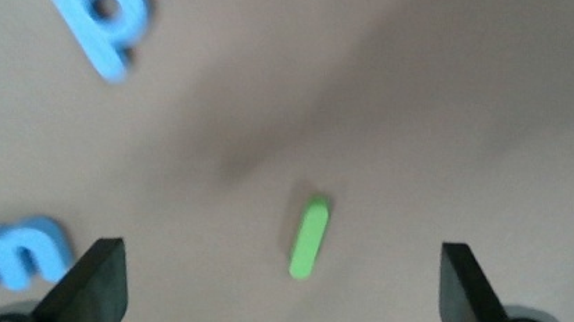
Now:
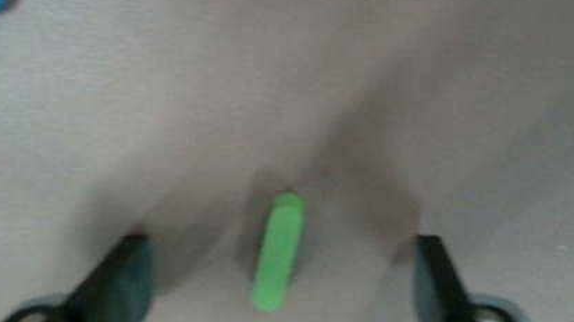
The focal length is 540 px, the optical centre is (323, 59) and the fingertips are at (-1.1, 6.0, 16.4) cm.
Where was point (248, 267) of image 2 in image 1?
[286, 248]
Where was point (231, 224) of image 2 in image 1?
[274, 217]
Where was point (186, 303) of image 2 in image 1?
[238, 272]
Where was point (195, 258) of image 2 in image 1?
[247, 241]
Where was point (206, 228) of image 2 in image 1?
[256, 220]
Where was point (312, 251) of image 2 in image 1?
[332, 236]
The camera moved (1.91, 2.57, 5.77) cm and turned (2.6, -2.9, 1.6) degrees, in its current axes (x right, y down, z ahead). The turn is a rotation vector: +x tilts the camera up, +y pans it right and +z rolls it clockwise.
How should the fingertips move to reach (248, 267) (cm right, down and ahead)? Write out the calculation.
Same point in image 1: (286, 248)
Lens distortion: small
Corrected for the turn = (286, 248) rotated by (-2.6, 2.9, -1.6) degrees = (319, 276)
Shift in x = 319 - 248 = 71 px
Pixels from centre = 319 - 323 = -4 px
Depth = (focal length * move right - pixels from centre * move ahead) / shift = (540 * 1.91 - (-4) * 5.77) / 71 = (1031.4 - (-23.08)) / 71 = 1054.48 / 71 = 14.9 cm
Right of the camera = (x - centre x) * depth / focal length = (248 - 323) * 14.9 / 540 = -2.1 cm
Down from the camera = (y - centre y) * depth / focal length = (267 - 59) * 14.9 / 540 = 5.7 cm
From the fingertips = (right, down, depth) - fingertips = (-2.1, 5.7, 14.9) - (-1.1, 6.0, 16.4) = (-1.0, -0.3, -1.5) cm
Would closing now pinch that exact spot? yes
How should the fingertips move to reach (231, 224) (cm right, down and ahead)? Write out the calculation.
Same point in image 1: (274, 217)
Lens distortion: small
Corrected for the turn = (274, 217) rotated by (-2.6, 2.9, -1.6) degrees = (306, 244)
Shift in x = 306 - 231 = 75 px
Pixels from centre = 306 - 323 = -17 px
Depth = (focal length * move right - pixels from centre * move ahead) / shift = (540 * 1.91 - (-17) * 5.77) / 75 = (1031.4 - (-98.09)) / 75 = 1129.49 / 75 = 15.1 cm
Right of the camera = (x - centre x) * depth / focal length = (231 - 323) * 15.1 / 540 = -2.6 cm
Down from the camera = (y - centre y) * depth / focal length = (224 - 59) * 15.1 / 540 = 4.6 cm
From the fingertips = (right, down, depth) - fingertips = (-2.6, 4.6, 15.1) - (-1.1, 6.0, 16.4) = (-1.5, -1.4, -1.3) cm
Would closing now pinch that exact spot? maybe
